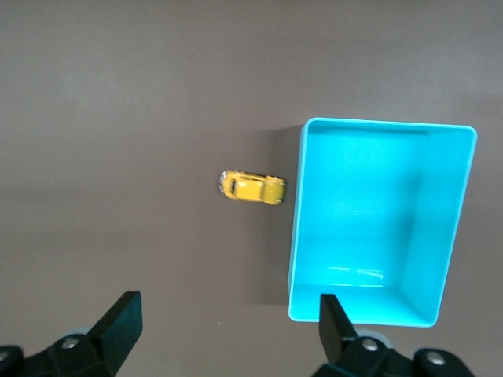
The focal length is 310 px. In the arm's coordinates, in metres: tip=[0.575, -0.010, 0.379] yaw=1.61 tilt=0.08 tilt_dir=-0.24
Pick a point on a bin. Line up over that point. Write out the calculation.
Bin: at (297, 220)
Going straight down, the gripper lands at: (249, 184)
Error right in the image ~ 0.075 m
Error up in the image ~ -0.050 m
Image right, in the arm's axes = (cos(yaw), sin(yaw)) = (cos(1.61), sin(1.61)) = (-0.039, 0.999)
Image up, in the arm's axes = (-sin(yaw), cos(yaw)) = (-0.999, -0.039)
Move = error right * image right + error up * image up = 0.075 * (-0.039, 0.999) + (-0.050) * (-0.999, -0.039) = (0.047, 0.077) m
New position = tip + move = (0.575, -0.010) + (0.047, 0.077) = (0.622, 0.067) m
Length of the move = sqrt(0.047**2 + 0.077**2) = 0.090 m
Lined up before the move (within 0.02 m)? 0.090 >= 0.02, so no
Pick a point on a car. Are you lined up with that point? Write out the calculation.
Car: at (251, 188)
Going straight down, the gripper lands at: (249, 184)
Error right in the image ~ 0.004 m
Error up in the image ~ -0.008 m
Image right, in the arm's axes = (cos(yaw), sin(yaw)) = (cos(1.61), sin(1.61)) = (-0.039, 0.999)
Image up, in the arm's axes = (-sin(yaw), cos(yaw)) = (-0.999, -0.039)
Move = error right * image right + error up * image up = 0.004 * (-0.039, 0.999) + (-0.008) * (-0.999, -0.039) = (0.008, 0.004) m
New position = tip + move = (0.575, -0.010) + (0.008, 0.004) = (0.583, -0.006) m
Length of the move = sqrt(0.008**2 + 0.004**2) = 0.009 m
Lined up (within 0.02 m)? 0.009 < 0.02, so yes
